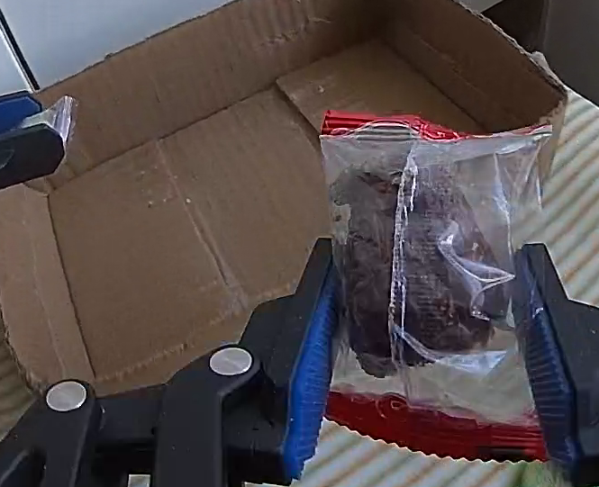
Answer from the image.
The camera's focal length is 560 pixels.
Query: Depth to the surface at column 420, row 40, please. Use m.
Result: 0.306 m
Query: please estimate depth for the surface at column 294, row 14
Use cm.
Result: 30.8 cm
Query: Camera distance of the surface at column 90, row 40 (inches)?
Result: 13.2 in
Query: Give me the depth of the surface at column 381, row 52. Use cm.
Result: 33.0 cm
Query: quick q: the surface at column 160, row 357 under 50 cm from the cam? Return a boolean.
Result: True
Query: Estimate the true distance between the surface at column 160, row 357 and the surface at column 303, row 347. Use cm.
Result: 17.2 cm
